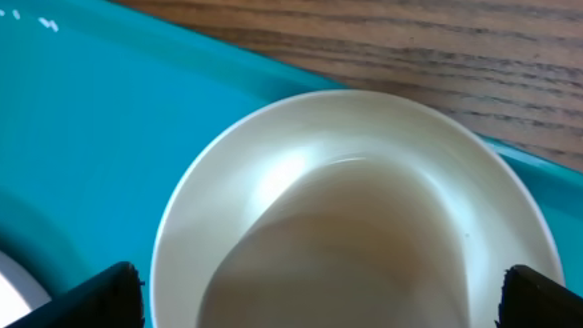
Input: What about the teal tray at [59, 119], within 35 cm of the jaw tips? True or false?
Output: True.
